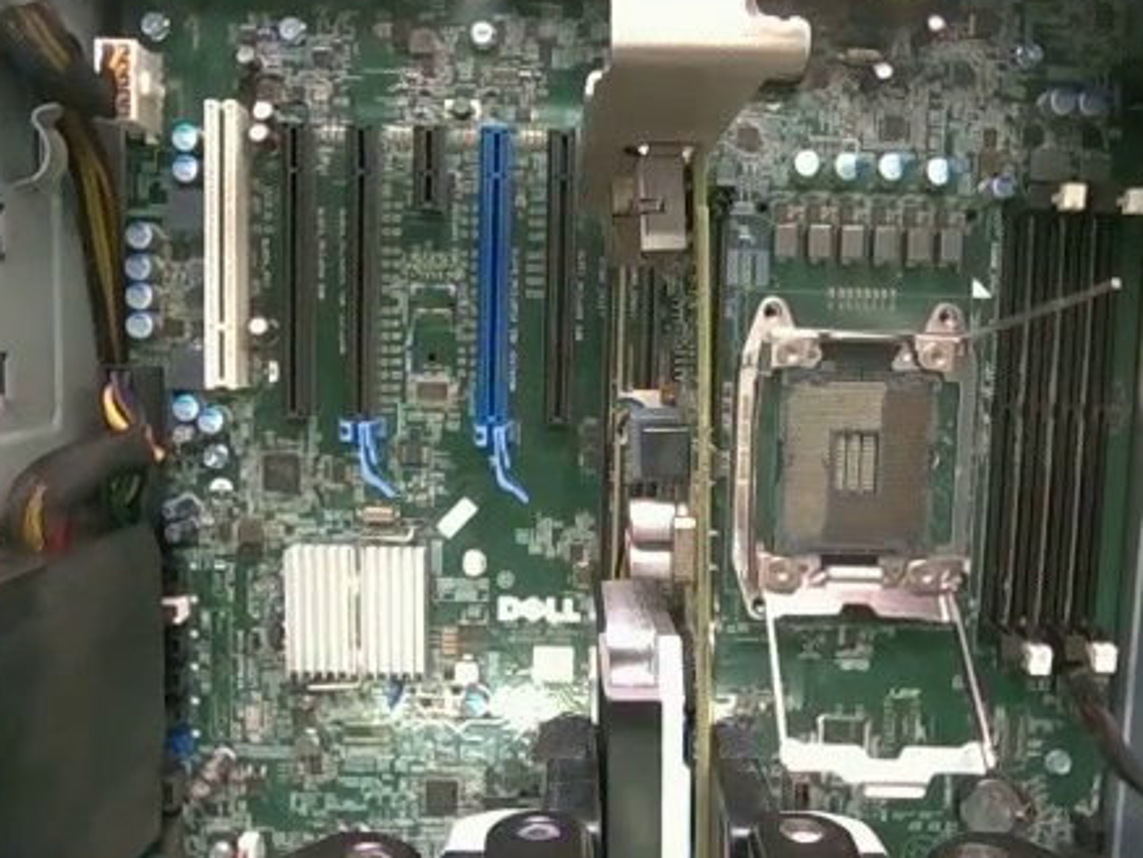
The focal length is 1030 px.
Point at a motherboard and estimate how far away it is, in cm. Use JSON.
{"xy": [414, 357], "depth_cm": 32.4}
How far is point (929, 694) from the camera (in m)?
0.339
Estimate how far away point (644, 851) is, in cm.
13.2
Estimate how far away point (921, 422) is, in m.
0.329
